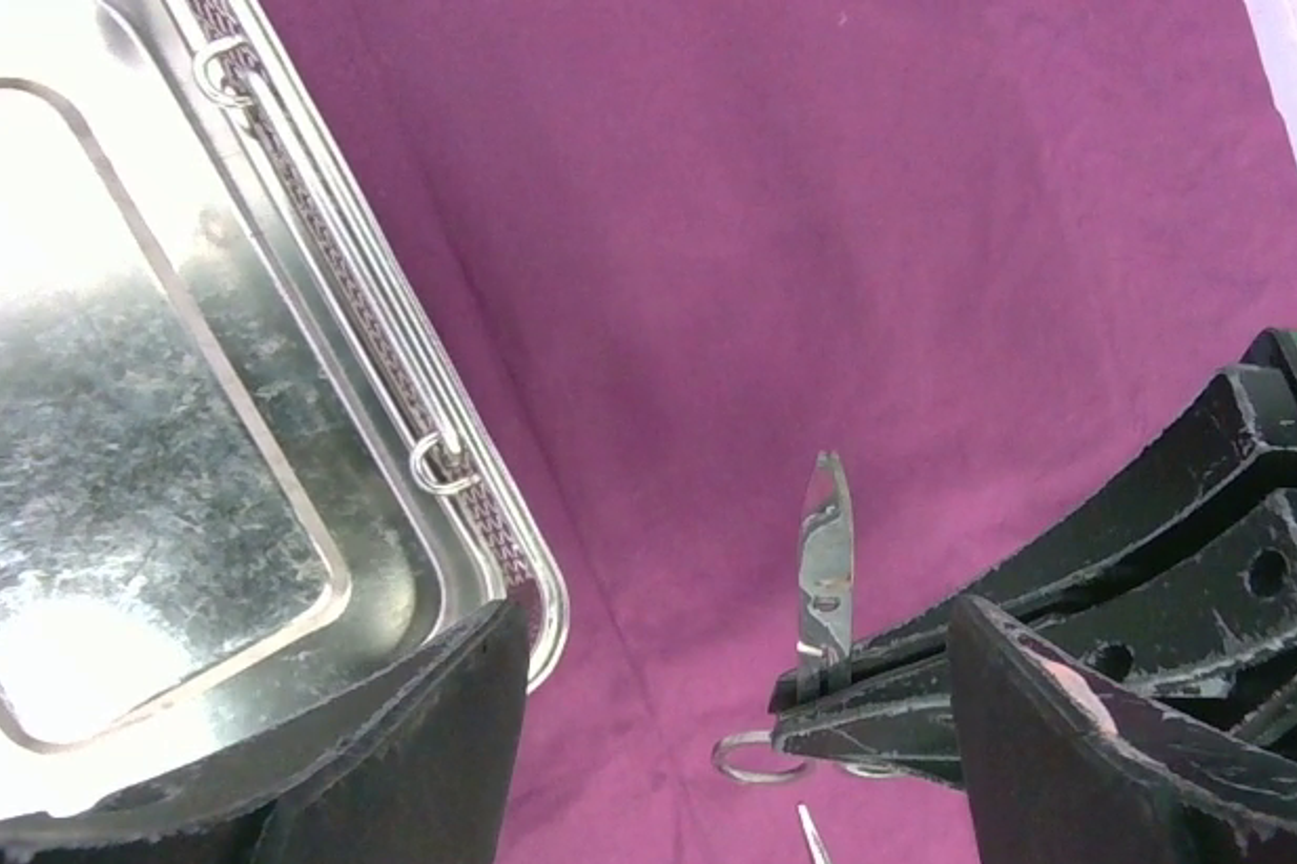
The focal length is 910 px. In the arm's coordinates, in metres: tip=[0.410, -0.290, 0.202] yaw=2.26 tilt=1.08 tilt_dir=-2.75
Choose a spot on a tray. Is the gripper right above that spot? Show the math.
Tray: pixel (183, 509)
Spot straight below the gripper: (481, 621)
Error right in the image ≈ -0.088 m
Error up in the image ≈ 0.032 m
Image right, in the arm's axes = (cos(yaw), sin(yaw)) = (cos(2.26), sin(2.26)) = (-0.636, 0.772)
Image up, in the arm's axes = (-sin(yaw), cos(yaw)) = (-0.772, -0.636)
Move = error right · image right + error up · image up = -0.088 · (-0.636, 0.772) + 0.032 · (-0.772, -0.636) = (0.031, -0.088) m
Goal = tip + move = (0.410, -0.290) + (0.031, -0.088) = (0.441, -0.378) m
Distance to move = √(0.031² + (-0.088)²) = 0.093 m
Lined up (within 0.02 m)? 0.093 ≥ 0.02, so no
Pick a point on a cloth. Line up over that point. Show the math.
Cloth: pixel (900, 232)
Spot straight below the gripper: (481, 621)
Error right in the image ≈ 0.180 m
Error up in the image ≈ 0.173 m
Image right, in the arm's axes = (cos(yaw), sin(yaw)) = (cos(2.26), sin(2.26)) = (-0.636, 0.772)
Image up, in the arm's axes = (-sin(yaw), cos(yaw)) = (-0.772, -0.636)
Move = error right · image right + error up · image up = 0.180 · (-0.636, 0.772) + 0.173 · (-0.772, -0.636) = (-0.248, 0.029) m
Goal = tip + move = (0.410, -0.290) + (-0.248, 0.029) = (0.162, -0.261) m
Distance to move = √((-0.248)² + 0.029²) = 0.250 m
Lined up already (within 0.02 m)? 0.250 ≥ 0.02, so no
